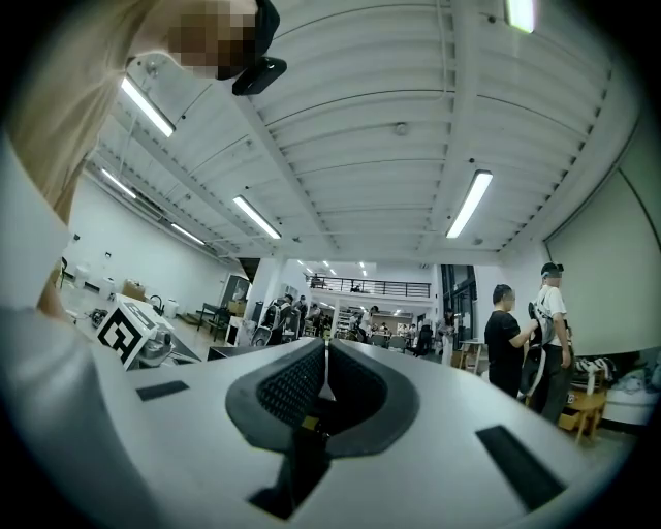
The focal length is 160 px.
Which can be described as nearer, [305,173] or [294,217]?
[305,173]

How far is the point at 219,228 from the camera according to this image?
11.551 feet

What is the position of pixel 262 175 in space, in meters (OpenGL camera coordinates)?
(-1.012, 1.180, -1.955)

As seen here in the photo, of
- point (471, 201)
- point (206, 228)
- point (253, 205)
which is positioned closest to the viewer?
point (471, 201)

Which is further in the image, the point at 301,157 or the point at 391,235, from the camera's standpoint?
the point at 391,235

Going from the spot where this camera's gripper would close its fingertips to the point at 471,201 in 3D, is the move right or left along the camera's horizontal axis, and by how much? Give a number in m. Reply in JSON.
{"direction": "right", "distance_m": 1.525}

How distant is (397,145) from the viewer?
1.343 metres

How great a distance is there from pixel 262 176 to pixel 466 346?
5.516m

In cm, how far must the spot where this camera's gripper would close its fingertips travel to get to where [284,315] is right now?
307.9

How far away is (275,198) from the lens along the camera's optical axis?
238.8 cm

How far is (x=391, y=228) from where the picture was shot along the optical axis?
2698 mm

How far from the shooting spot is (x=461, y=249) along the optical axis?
281.1cm

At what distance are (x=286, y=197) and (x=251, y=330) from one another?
3002mm

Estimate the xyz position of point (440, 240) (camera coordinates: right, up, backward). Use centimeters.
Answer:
(201.3, 35.7, -266.9)

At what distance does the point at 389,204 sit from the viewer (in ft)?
7.082

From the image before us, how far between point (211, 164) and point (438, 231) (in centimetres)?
374.8

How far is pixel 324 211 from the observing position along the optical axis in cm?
257.4

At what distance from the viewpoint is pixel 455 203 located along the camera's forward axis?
1797mm

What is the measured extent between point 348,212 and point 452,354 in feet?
14.087

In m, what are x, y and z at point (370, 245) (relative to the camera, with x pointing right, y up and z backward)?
(0.775, 0.297, -3.383)

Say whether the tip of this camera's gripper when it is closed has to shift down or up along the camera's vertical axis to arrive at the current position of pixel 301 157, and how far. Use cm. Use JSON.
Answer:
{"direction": "up", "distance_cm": 126.0}

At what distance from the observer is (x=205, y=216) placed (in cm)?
306.6

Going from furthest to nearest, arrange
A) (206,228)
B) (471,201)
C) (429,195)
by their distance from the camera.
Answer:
(206,228) → (429,195) → (471,201)

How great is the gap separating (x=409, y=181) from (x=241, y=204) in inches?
94.21

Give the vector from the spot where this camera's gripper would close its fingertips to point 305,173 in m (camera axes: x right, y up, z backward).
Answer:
(-0.377, 1.169, -1.776)

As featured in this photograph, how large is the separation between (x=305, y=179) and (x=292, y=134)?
636mm

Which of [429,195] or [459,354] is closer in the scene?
[429,195]
